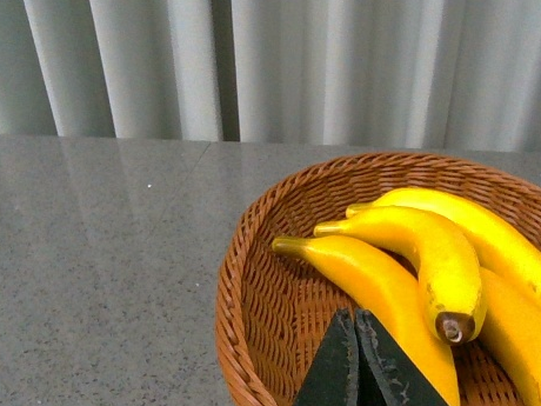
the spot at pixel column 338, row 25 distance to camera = 569 millimetres.
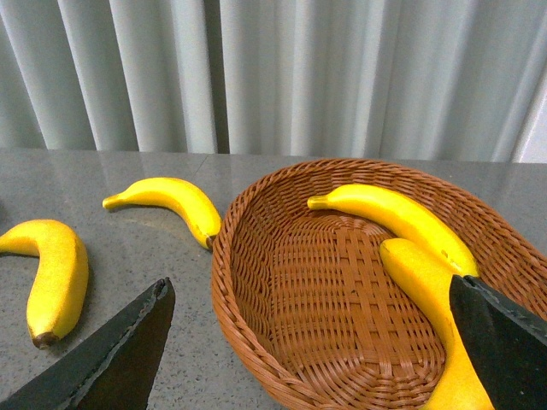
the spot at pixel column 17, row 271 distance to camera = 343 millimetres.
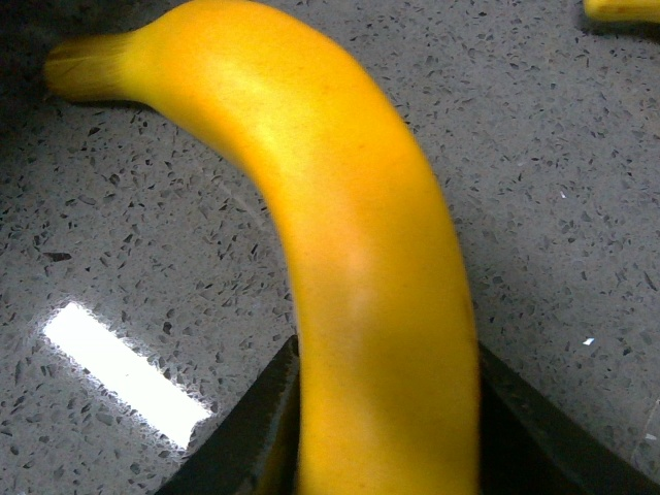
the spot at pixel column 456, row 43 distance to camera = 139 millimetres.
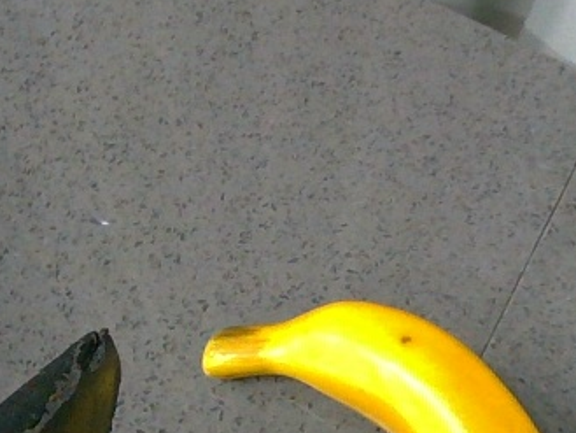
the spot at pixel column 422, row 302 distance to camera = 272 millimetres.
